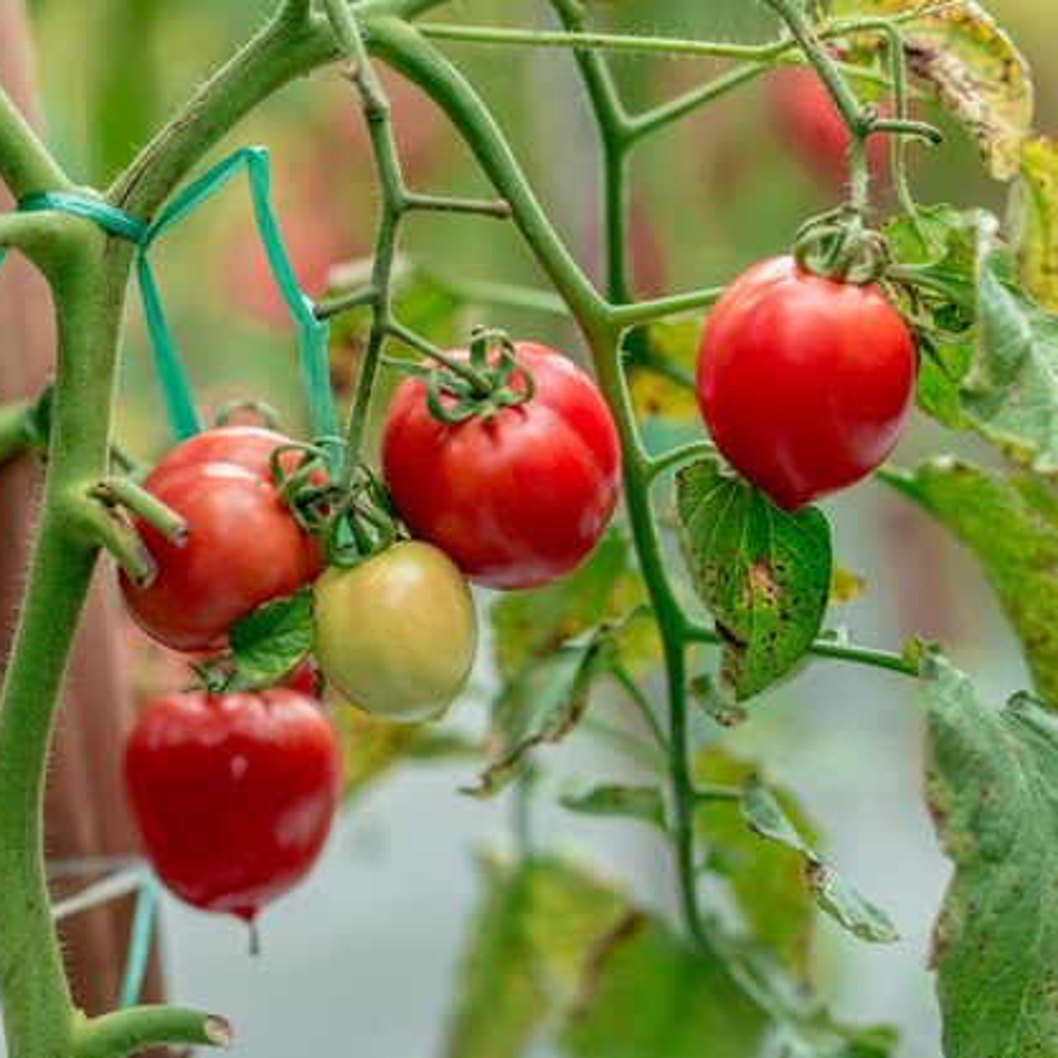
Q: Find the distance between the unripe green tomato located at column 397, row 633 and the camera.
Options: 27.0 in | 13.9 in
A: 27.0 in
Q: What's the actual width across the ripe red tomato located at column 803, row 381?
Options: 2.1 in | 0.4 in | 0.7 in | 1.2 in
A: 2.1 in
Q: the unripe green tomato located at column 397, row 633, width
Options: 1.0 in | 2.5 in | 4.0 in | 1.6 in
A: 1.6 in
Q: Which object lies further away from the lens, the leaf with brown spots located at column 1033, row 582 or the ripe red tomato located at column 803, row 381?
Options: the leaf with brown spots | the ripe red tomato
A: the leaf with brown spots
